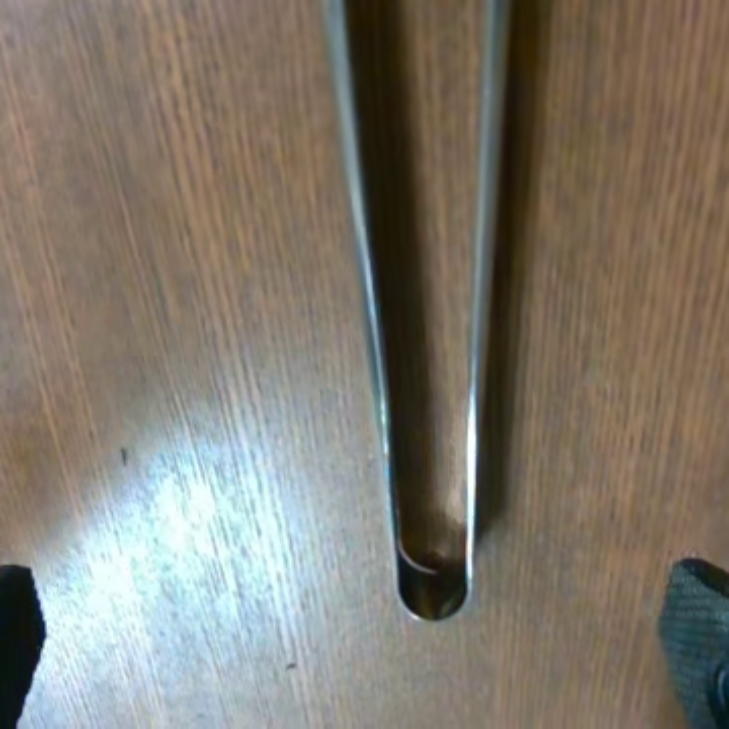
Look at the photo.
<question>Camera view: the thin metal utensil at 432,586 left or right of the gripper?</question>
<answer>right</answer>
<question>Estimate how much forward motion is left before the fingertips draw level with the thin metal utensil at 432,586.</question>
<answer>79 mm ahead.</answer>
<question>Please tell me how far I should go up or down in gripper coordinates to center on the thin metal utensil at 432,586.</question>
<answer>It's 75 mm down in the gripper's frame.</answer>
